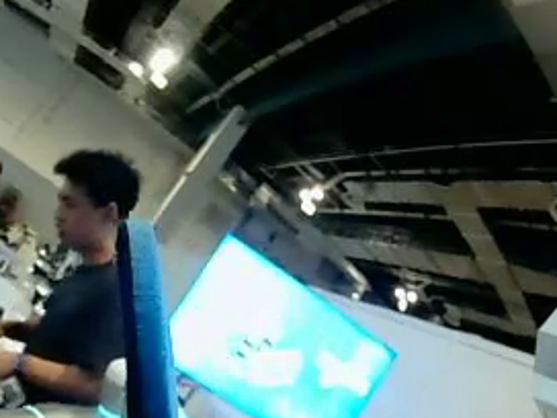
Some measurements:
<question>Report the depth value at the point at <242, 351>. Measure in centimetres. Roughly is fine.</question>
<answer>187 centimetres.</answer>
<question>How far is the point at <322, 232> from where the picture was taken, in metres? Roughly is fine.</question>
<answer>8.19 metres or so.</answer>
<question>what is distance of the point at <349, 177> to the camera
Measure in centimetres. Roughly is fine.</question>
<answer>The camera is 674 centimetres from the point at <349, 177>.</answer>
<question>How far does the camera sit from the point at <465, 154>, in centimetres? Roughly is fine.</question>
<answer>Roughly 487 centimetres from the viewpoint.</answer>
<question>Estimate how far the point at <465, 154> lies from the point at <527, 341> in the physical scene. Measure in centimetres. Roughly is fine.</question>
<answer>Around 370 centimetres, point to point.</answer>
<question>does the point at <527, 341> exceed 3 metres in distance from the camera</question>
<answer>yes</answer>
